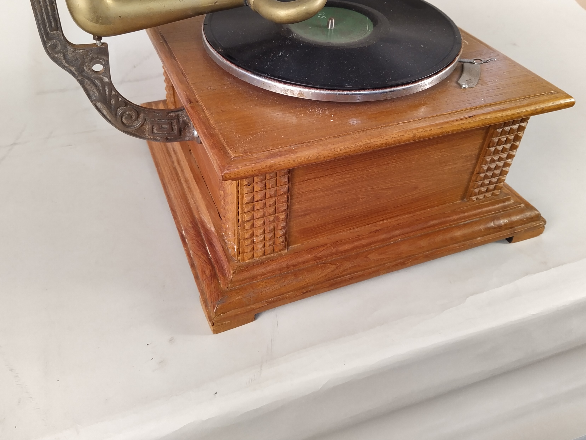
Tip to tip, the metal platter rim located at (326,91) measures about 220 mm.
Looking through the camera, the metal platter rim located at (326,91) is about 806 mm away.
